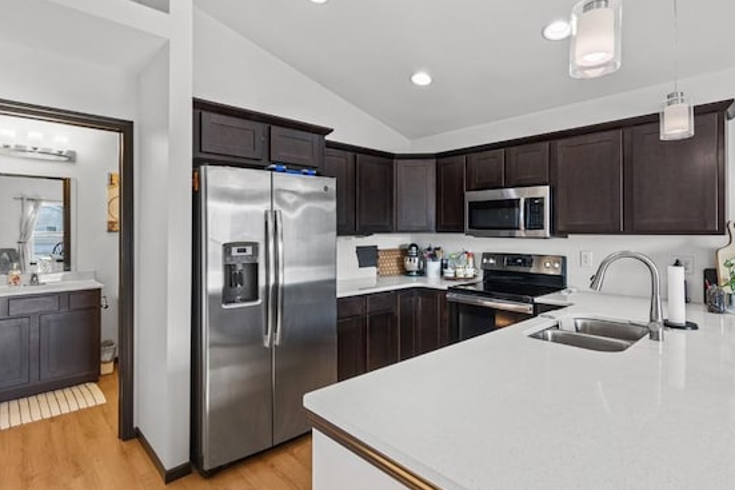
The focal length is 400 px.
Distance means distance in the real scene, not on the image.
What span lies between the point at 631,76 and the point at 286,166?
2457 millimetres

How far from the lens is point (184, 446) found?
2309 mm

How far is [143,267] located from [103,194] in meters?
1.93

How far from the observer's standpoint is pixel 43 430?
9.18 ft

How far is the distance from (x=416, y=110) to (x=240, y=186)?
2050 millimetres

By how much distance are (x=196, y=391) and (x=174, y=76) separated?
70.8 inches

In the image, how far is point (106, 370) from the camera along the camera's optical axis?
152 inches

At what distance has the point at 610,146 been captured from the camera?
2.69 metres

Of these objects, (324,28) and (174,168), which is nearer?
(174,168)

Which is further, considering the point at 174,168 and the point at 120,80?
the point at 120,80

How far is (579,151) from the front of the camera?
112 inches

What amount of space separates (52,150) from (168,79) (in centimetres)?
230

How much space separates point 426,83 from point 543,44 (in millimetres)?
957

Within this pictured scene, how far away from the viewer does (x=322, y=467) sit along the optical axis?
1.09 metres

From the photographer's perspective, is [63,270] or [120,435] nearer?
[120,435]

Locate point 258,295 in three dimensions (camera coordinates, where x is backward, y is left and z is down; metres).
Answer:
(-2.45, 0.67, 0.31)

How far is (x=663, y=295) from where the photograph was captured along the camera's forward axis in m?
2.74

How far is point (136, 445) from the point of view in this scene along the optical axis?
264 cm

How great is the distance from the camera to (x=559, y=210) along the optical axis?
9.73ft

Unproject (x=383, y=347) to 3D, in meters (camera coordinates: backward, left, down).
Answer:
(-3.40, -0.14, 0.87)

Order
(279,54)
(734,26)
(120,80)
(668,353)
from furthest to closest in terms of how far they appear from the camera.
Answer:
1. (279,54)
2. (120,80)
3. (734,26)
4. (668,353)

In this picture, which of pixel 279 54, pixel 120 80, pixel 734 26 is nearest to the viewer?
pixel 734 26

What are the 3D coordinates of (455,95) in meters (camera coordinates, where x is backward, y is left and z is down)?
(-3.35, -0.74, -1.26)
